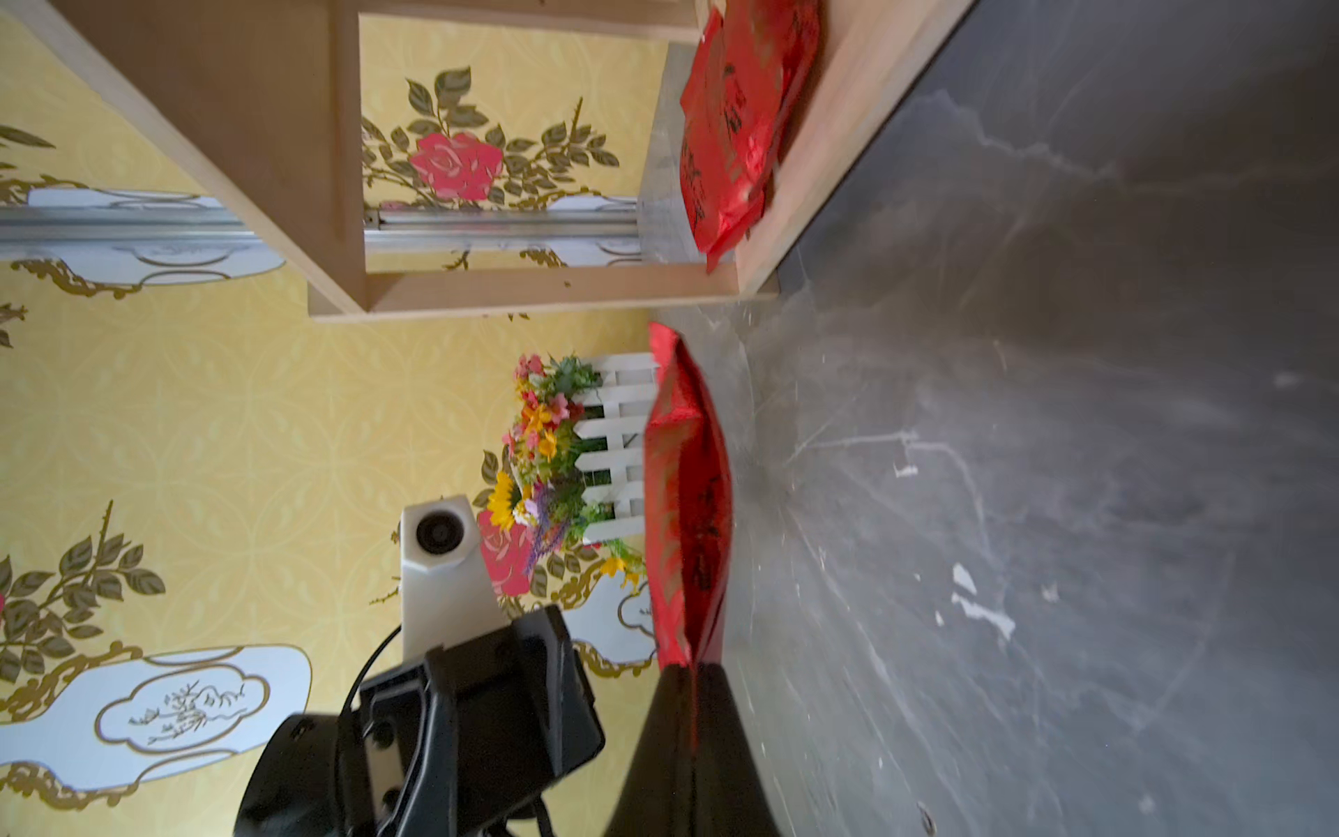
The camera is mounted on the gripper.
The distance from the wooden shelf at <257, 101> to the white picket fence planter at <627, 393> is 0.420m.
